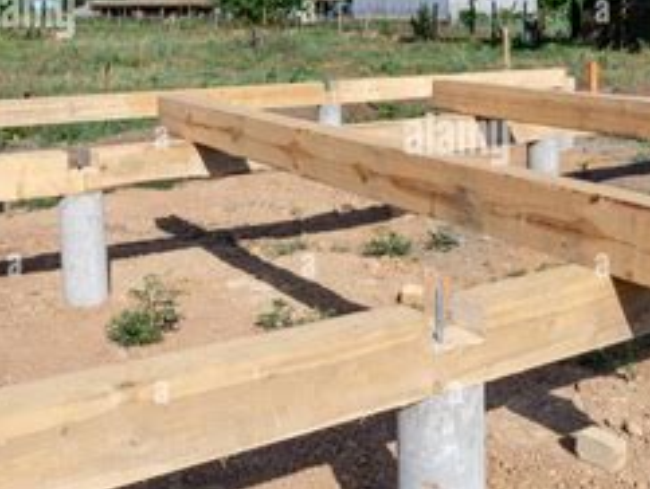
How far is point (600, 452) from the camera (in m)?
3.605
